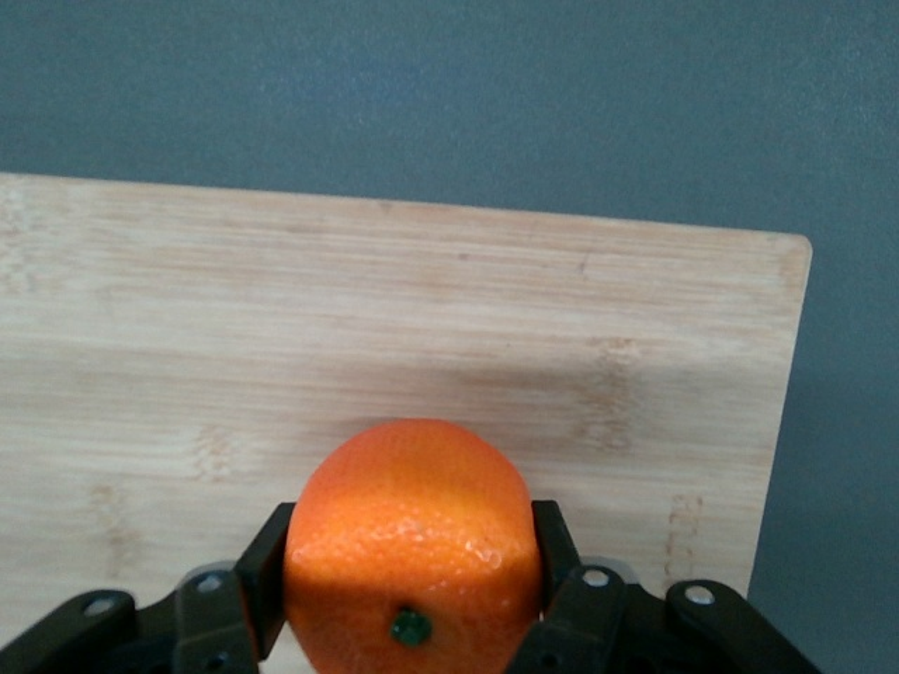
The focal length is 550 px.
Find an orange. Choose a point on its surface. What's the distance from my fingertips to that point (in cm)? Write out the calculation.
Where the fingertips would meet: pixel (419, 548), depth ≈ 16.4 cm
Orange: pixel (413, 558), depth ≈ 11.9 cm
Forward = object depth − fingertip depth = 11.9 − 16.4 = -4.5 cm
Right of the fingertips ≈ 0.2 cm
Down from the fingertips ≈ -1.5 cm
Distance = √(forward² + right² + down²) = √((-4.5)² + 0.2² + (-1.5)²) = 4.7 cm
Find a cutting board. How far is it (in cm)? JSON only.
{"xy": [201, 340], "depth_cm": 16.6}
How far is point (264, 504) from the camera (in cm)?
17.6
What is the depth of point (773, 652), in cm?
8.9
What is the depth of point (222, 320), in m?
0.165
